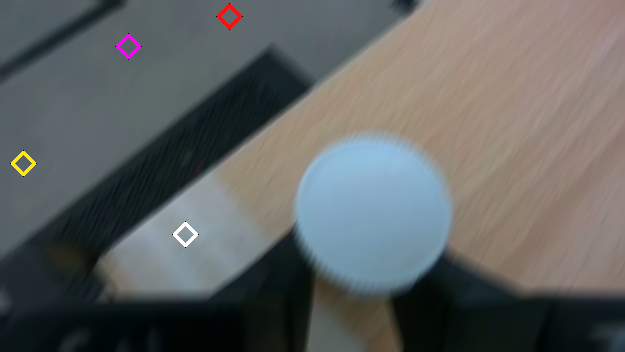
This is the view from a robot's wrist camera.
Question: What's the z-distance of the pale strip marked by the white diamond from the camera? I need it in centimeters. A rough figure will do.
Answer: The estimated depth of the pale strip marked by the white diamond from the camera is 11 cm.

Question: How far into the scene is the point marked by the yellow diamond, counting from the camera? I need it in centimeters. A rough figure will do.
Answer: The z-distance from the camera to the point marked by the yellow diamond is 110 cm.

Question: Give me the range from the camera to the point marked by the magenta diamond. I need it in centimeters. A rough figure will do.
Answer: Relative to the camera, the point marked by the magenta diamond sits at a depth of 125 cm.

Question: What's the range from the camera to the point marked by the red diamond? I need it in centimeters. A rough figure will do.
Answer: The camera is separated from the point marked by the red diamond by 130 cm.

